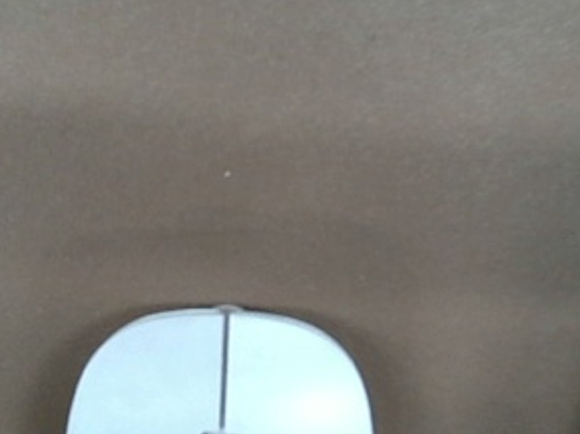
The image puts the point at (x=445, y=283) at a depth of 0.147 meters.
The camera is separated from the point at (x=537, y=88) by 0.143 meters.
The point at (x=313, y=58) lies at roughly 0.139 meters from the camera.
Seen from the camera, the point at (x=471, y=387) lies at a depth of 0.150 meters.
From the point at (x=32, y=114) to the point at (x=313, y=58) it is 0.051 meters.
